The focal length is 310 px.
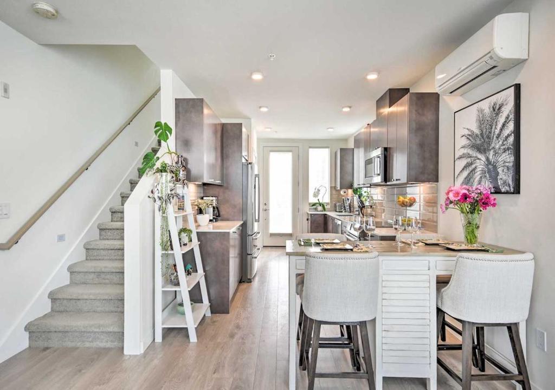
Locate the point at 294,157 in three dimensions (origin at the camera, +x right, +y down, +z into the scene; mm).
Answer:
(411, -906, 7512)

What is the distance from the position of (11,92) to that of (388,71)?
11.5ft

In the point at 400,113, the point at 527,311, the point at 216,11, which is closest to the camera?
the point at 527,311

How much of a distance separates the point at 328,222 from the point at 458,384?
451cm

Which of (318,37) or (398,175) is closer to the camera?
(318,37)

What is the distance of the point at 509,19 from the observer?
2.05 metres

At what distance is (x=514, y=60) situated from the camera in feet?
6.85

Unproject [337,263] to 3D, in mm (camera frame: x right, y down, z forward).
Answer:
(346, 393, 1789)

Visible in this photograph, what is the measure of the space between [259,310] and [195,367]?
4.10 feet

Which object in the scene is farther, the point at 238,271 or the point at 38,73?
the point at 238,271

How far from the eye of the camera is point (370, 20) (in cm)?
236

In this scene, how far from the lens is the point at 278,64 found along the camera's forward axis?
318 cm

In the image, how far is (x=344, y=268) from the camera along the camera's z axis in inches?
70.5

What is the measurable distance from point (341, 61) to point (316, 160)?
449cm

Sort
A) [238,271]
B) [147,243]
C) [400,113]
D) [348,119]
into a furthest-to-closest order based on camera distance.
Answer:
[348,119], [238,271], [400,113], [147,243]

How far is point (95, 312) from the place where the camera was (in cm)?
291

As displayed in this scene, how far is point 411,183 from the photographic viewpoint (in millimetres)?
3471

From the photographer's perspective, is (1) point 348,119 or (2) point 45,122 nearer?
(2) point 45,122

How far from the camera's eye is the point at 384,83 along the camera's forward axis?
12.3ft

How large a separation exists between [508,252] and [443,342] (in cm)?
113

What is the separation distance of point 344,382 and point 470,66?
2474mm

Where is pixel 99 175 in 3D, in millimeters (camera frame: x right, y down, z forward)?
(-2141, -231, 3754)

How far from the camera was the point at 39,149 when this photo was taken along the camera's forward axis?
2846 mm
